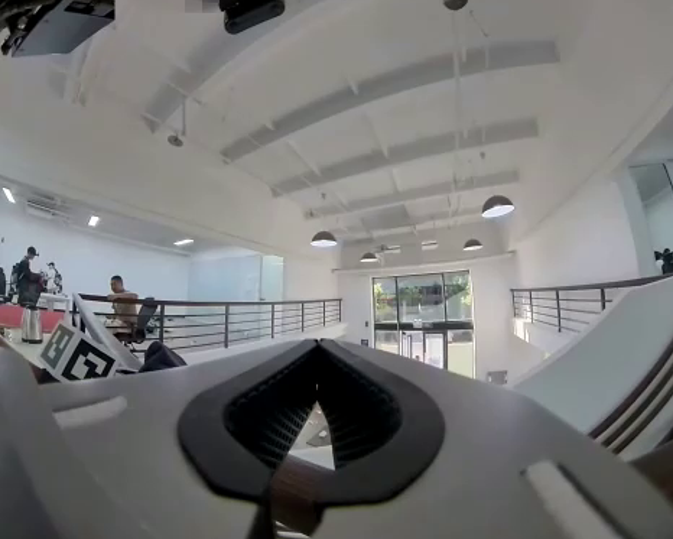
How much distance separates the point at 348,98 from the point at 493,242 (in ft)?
16.873

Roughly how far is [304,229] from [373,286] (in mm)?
2814

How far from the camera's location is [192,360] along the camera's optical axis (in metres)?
2.582

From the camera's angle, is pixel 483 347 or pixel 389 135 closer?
pixel 389 135

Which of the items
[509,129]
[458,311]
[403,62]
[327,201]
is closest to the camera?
[403,62]

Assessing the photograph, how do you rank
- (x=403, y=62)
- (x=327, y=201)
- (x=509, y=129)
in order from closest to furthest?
(x=403, y=62) → (x=509, y=129) → (x=327, y=201)

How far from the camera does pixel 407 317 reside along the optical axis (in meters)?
6.211

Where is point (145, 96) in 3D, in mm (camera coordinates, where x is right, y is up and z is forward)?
(-2124, 1859, 1454)

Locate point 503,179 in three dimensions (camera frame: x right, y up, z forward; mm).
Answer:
(3134, 1562, 3336)

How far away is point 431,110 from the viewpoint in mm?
2233

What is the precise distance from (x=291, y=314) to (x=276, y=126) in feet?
12.846

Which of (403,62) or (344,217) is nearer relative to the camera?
(403,62)

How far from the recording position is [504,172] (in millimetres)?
3299

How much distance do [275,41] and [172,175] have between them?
226.2cm

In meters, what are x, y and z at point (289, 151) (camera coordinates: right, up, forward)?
(-0.720, 1.825, 3.029)

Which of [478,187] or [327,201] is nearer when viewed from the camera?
[478,187]

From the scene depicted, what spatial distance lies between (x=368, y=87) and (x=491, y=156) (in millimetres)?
2425

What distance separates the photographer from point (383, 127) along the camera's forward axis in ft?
8.534

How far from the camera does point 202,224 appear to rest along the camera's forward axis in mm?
2902

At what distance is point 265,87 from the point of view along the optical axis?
73.00 inches

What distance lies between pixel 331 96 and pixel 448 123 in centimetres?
163.7

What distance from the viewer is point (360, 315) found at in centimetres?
669.5

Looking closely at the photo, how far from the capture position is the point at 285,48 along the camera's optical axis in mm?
1408
